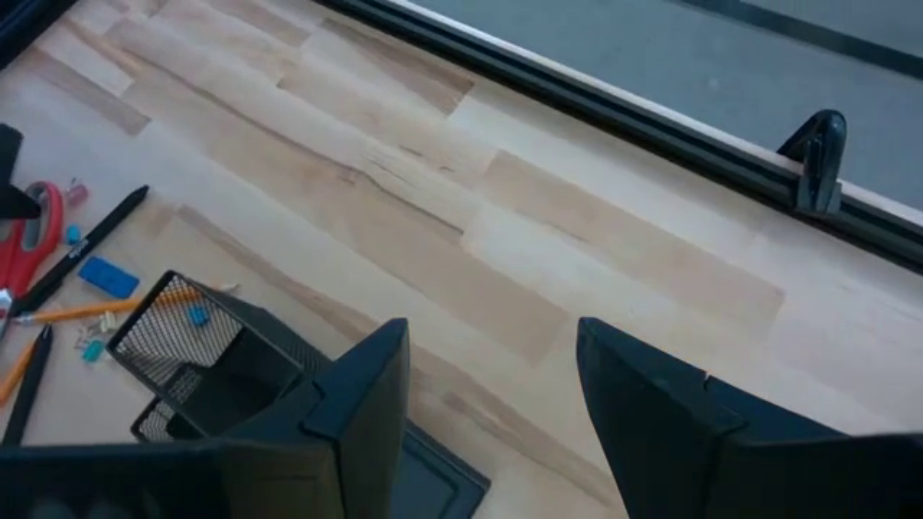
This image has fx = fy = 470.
How far away does the black pen at (39, 293) sit from the point where this was shot?
Roughly 38.1 cm
Looking at the image, does the black pen at (39, 293) sit to the right of the end effector? Return a boolean.
False
